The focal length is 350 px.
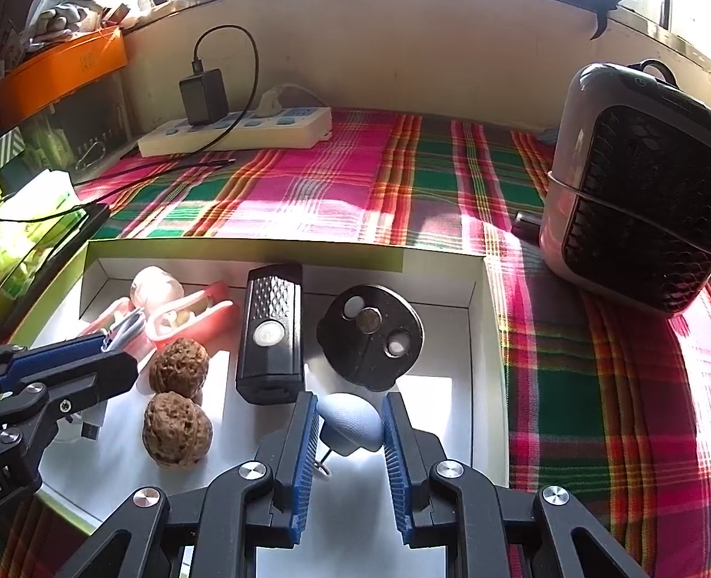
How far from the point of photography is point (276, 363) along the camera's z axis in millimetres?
130

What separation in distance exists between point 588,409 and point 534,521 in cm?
10.0

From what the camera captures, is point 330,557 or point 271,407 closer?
point 330,557

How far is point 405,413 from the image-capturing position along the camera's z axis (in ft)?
0.34

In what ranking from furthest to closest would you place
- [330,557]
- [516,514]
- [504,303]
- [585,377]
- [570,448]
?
[504,303]
[585,377]
[570,448]
[330,557]
[516,514]

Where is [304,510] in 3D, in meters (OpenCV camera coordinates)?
(-0.012, 0.055, 0.074)

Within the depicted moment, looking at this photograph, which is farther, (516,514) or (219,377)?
(219,377)

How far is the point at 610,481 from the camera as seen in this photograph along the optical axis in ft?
0.34

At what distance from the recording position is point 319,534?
0.334 ft

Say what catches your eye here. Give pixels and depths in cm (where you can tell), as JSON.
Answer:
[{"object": "shallow white box", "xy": [486, 332], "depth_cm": 13.5}, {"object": "dark fan heater", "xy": [646, 189]}, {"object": "orange tray", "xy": [57, 69]}, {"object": "white power strip", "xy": [235, 132], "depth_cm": 34.3}, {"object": "black round disc", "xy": [370, 332], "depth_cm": 13.8}]

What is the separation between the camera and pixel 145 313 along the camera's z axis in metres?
0.16

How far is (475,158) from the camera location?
32.0 cm

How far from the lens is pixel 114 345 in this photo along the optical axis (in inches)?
4.97

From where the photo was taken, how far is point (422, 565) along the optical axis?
0.09 metres

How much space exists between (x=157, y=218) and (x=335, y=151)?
0.593 feet

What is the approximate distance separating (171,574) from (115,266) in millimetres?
207

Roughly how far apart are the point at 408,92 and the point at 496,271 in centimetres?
32.2

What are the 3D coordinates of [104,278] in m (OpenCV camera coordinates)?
(-0.176, -0.011, 0.201)
